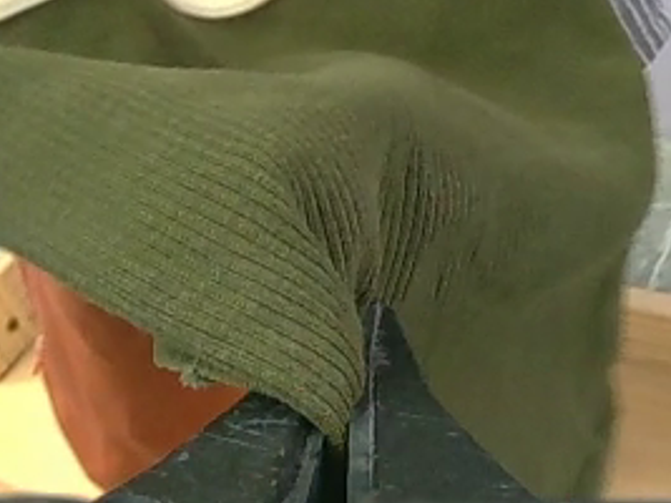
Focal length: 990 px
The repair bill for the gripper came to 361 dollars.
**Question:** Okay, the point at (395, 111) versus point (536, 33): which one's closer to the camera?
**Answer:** The point at (395, 111)

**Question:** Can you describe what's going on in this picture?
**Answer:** A dark, scuffed gripper is pinching a piece of green ribbed fabric, pulling it into folds. A reddish-orange piece of material shows beneath it, with light wooden surfaces around the edges.

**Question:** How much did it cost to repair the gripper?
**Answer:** The gripper repair cost 361 dollars.

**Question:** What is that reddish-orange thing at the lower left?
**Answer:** A piece of reddish-orange material, probably cloth

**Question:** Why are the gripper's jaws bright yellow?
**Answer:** The gripper's jaws are actually black or dark grey, with some pale scuff marks.

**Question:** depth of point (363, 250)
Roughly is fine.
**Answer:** 5 in

